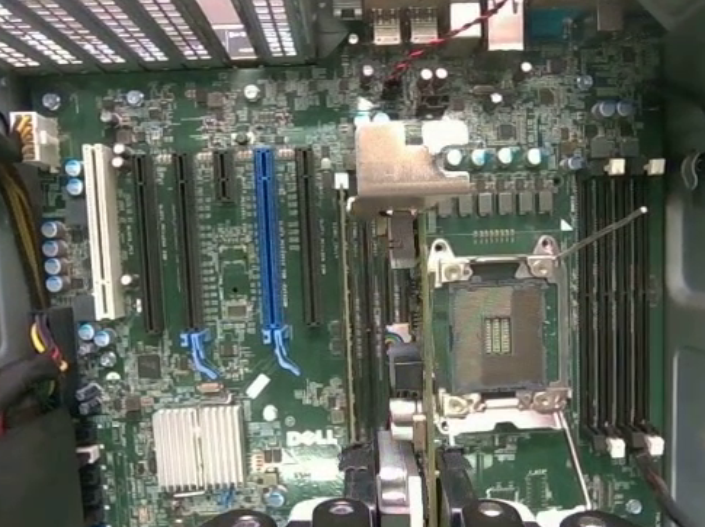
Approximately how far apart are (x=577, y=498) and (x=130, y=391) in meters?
0.25

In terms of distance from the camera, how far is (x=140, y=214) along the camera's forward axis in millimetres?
288

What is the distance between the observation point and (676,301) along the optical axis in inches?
11.46

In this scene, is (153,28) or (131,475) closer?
(153,28)

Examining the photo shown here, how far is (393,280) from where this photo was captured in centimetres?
29.4

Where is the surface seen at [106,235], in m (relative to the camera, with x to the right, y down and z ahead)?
(-0.119, -0.013, 0.281)

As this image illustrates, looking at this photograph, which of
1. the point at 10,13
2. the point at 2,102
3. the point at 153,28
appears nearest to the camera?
the point at 10,13

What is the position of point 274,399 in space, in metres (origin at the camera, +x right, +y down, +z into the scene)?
(-0.041, 0.072, 0.297)

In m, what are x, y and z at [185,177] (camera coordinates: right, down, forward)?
(-0.082, -0.042, 0.287)

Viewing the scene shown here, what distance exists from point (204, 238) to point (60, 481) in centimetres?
13.2

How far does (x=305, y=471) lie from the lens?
0.978 feet

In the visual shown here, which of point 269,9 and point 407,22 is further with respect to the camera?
point 407,22

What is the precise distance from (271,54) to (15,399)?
190mm

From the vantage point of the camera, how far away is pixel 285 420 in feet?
0.98

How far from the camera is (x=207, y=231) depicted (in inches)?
11.64

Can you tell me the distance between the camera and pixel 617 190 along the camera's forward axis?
294mm

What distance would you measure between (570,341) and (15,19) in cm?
28.8

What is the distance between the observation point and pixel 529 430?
0.30 meters

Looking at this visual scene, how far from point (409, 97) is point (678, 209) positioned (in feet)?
0.49

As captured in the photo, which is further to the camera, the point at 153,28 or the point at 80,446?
the point at 80,446

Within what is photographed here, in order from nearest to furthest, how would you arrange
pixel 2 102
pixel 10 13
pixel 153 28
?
pixel 10 13 < pixel 153 28 < pixel 2 102

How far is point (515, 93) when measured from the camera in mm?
295

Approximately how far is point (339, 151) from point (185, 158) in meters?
0.08
